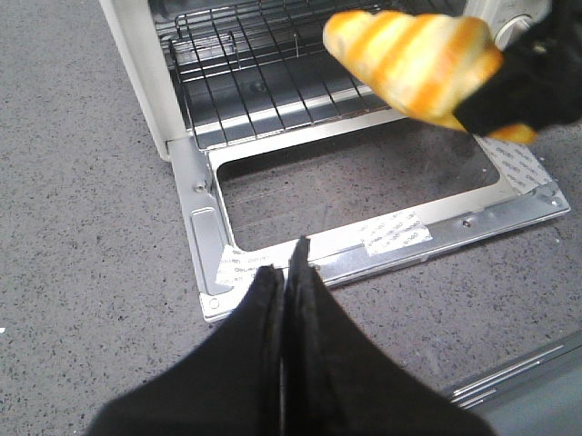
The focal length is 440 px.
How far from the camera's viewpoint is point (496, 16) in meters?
0.373

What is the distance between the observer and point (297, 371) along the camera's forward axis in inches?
3.61

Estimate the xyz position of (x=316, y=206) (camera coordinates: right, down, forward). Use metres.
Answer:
(0.021, 0.008, 0.387)

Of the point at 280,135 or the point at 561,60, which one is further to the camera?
the point at 280,135

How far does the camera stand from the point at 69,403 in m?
0.298

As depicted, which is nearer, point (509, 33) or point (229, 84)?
point (509, 33)

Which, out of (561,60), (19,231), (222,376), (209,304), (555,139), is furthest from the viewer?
(555,139)

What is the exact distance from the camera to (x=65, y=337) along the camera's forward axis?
324 mm

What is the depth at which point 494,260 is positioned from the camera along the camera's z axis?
35.2 cm

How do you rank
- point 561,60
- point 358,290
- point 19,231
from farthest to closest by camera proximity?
point 19,231, point 358,290, point 561,60

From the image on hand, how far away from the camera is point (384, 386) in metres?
0.066

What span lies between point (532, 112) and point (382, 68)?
96mm

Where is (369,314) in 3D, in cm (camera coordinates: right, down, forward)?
(5.7, 8.6, 32.9)

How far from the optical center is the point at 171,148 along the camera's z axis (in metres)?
0.376

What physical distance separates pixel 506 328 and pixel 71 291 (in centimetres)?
32.5

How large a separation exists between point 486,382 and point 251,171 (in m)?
0.250

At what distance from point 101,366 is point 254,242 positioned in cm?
14.1

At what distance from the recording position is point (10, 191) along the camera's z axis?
0.406 metres

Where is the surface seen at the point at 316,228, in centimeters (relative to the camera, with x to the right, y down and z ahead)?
(2.1, 2.6, 37.4)

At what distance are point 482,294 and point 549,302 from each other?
48 mm

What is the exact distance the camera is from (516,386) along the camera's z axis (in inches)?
11.73

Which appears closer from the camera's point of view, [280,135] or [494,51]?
[494,51]
